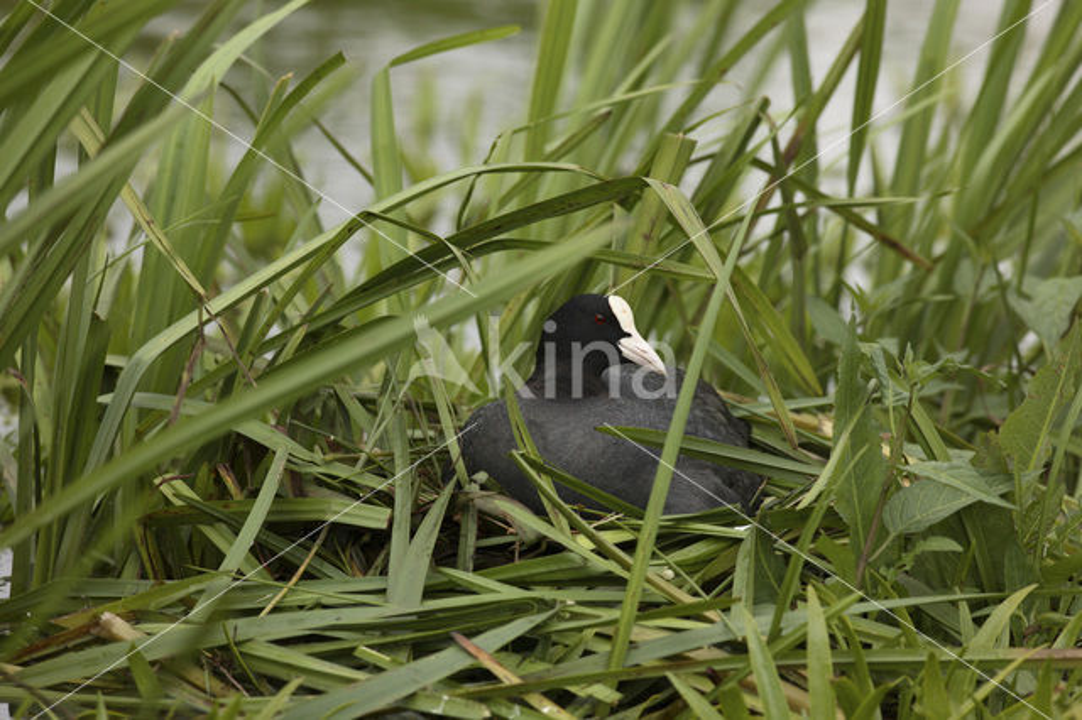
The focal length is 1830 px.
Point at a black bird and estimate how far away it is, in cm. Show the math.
Position in the image: (601, 396)
Endpoints: (482, 406), (759, 477)
Apparent span = √((759 - 482)² + (477 - 406)²) = 286 px
True span ≈ 18.5 cm
Distance = focal length · true span / apparent span = 1830 · 18.5 / 286 = 118.4 cm
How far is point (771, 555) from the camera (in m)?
1.01
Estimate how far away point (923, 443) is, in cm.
107.4
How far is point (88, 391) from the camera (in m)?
1.05
